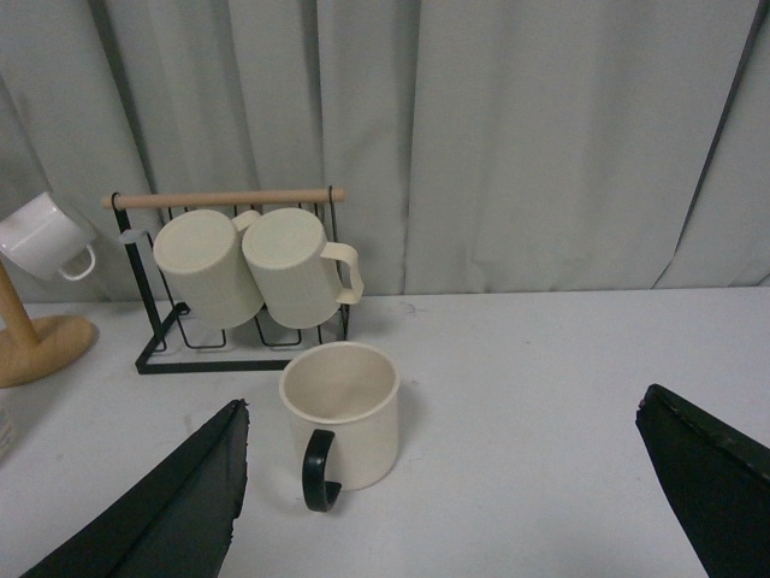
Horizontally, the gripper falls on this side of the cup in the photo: right
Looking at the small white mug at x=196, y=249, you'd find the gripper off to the right in this shot.
